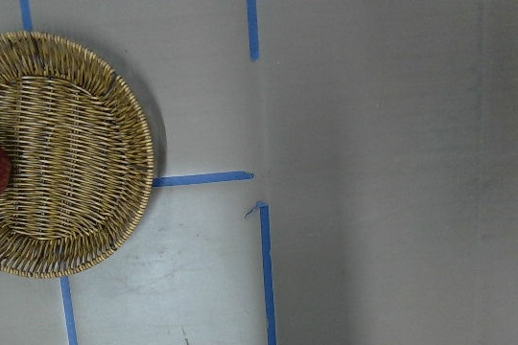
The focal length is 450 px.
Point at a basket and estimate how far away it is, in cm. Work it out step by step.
Location: (67, 120)
Edge pixels: (9, 33), (60, 276)
Size in the image = sqrt((60 - 9)**2 + (276 - 33)**2) = 248 px
Actual size ~ 25.3 cm
Depth = focal length * actual size / size in the image = 450 * 25.3 / 248 = 45.9 cm
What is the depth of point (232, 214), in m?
0.510
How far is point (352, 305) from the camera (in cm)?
52.8
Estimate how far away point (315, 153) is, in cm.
49.4
